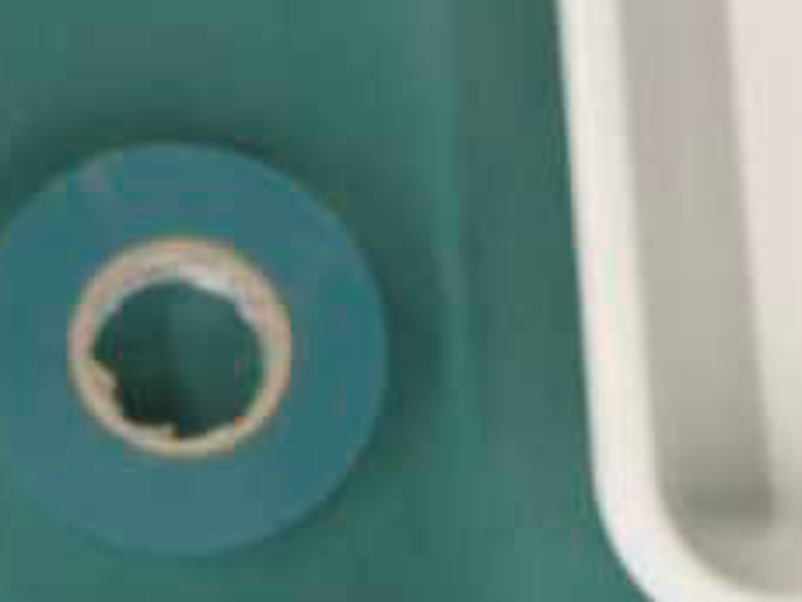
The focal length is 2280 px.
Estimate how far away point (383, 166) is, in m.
0.41
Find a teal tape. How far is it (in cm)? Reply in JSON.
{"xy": [215, 495], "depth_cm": 38.2}
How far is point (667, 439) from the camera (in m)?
0.39
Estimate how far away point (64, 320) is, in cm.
38.1
